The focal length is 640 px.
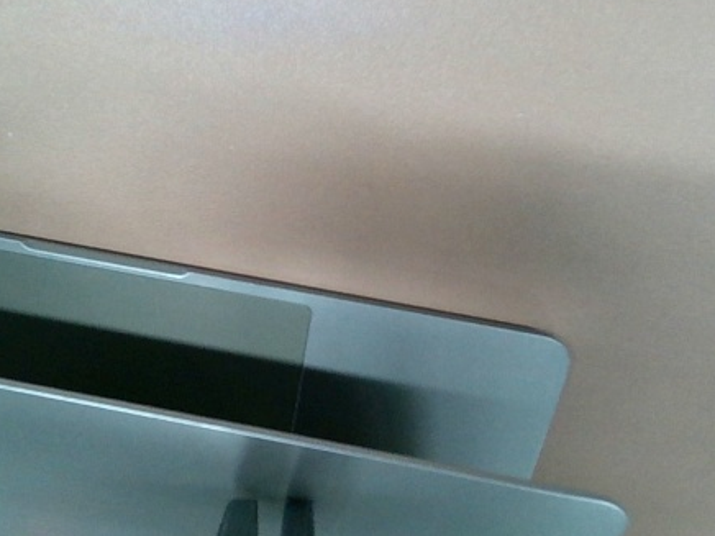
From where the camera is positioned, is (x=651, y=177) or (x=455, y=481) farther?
(x=651, y=177)

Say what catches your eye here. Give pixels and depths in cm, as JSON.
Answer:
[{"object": "lid", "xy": [30, 486], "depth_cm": 15.3}, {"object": "trackpad", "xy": [113, 323], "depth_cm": 20.4}]

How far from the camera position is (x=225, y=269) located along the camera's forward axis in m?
0.207

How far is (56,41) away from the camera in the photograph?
0.185 meters

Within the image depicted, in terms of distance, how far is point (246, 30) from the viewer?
0.605 ft

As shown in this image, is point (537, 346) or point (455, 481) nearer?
point (455, 481)

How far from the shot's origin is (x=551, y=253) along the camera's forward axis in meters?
0.204

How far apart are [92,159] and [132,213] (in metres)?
0.020

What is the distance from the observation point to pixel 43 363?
0.209 m

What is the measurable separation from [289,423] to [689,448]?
0.459 ft

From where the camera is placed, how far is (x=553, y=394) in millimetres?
209

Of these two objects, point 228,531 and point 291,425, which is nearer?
point 228,531

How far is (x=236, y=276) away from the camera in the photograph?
204 mm

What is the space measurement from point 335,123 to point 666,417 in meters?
0.150

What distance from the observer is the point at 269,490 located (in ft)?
0.494

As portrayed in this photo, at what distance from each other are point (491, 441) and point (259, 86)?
0.449ft

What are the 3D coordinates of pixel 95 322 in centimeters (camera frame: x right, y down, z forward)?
(-8.7, 1.8, 20.4)

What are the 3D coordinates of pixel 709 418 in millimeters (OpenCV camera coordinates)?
(120, 52, 222)
